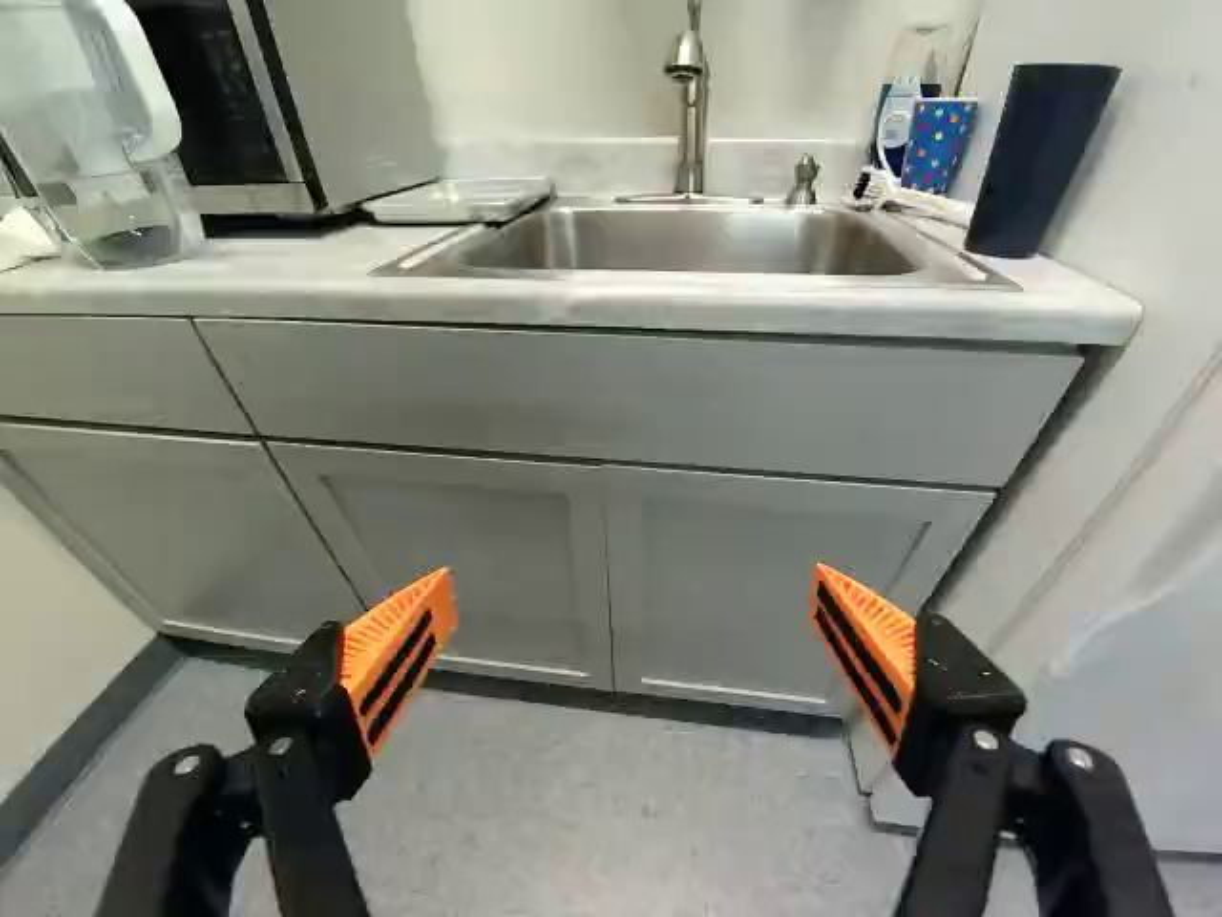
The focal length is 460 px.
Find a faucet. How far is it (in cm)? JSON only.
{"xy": [688, 98], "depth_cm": 68.6}
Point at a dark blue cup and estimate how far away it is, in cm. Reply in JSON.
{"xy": [1041, 157], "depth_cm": 42.5}
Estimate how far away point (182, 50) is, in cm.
49.2
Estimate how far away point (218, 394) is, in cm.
54.7
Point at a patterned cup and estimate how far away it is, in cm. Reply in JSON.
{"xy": [936, 146], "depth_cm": 65.6}
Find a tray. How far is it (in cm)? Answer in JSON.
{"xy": [461, 201], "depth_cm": 68.7}
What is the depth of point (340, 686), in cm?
11.6
